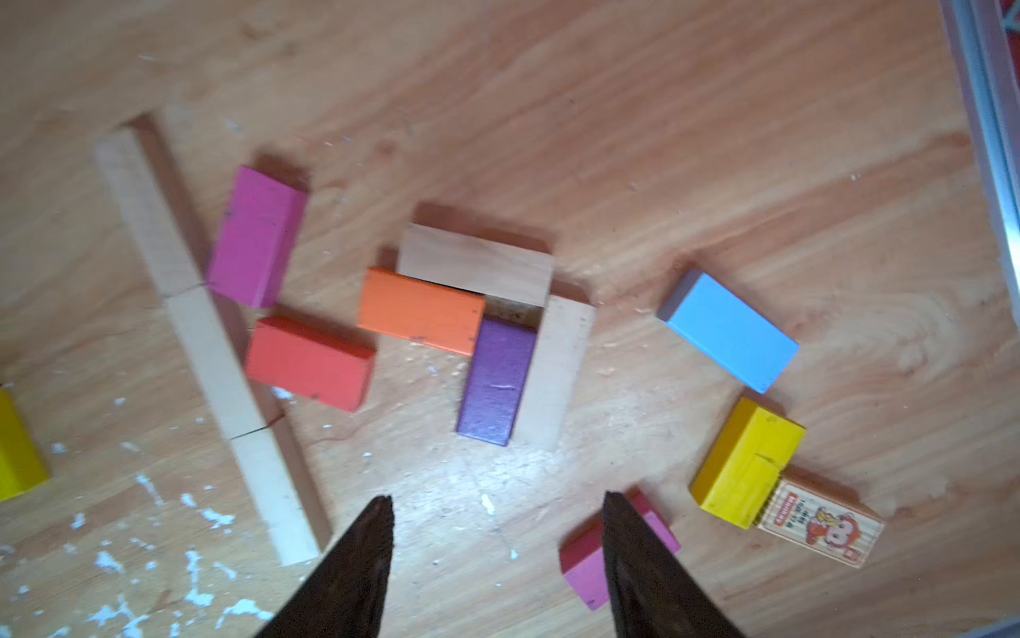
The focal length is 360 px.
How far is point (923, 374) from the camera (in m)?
0.192
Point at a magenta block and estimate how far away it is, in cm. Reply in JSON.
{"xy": [267, 204], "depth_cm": 17.4}
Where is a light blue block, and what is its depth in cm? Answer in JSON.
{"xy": [703, 311], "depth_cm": 17.5}
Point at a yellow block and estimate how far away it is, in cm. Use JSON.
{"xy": [759, 439], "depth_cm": 18.3}
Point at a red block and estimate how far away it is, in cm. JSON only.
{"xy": [299, 360], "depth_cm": 18.5}
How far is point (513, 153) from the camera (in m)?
0.181
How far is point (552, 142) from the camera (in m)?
0.180
